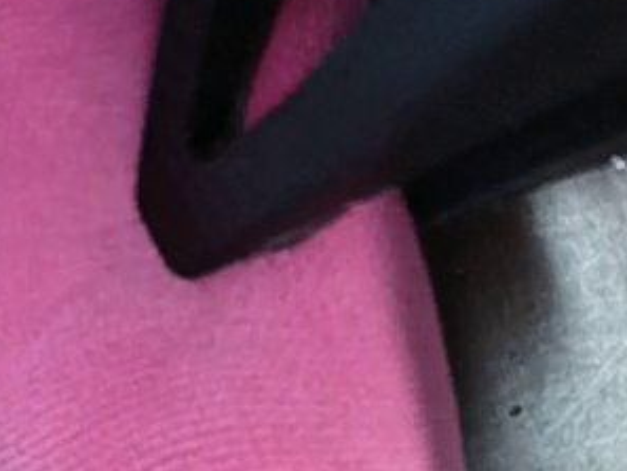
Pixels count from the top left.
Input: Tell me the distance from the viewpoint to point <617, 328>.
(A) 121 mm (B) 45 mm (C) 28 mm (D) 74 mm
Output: (A)
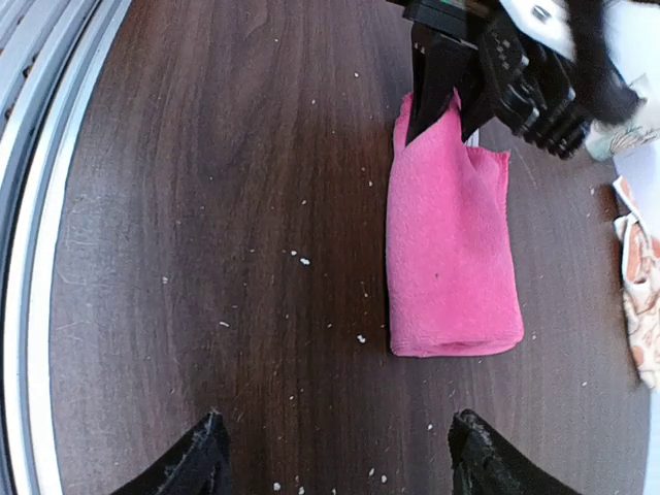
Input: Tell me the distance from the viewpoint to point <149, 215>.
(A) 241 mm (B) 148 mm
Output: (B)
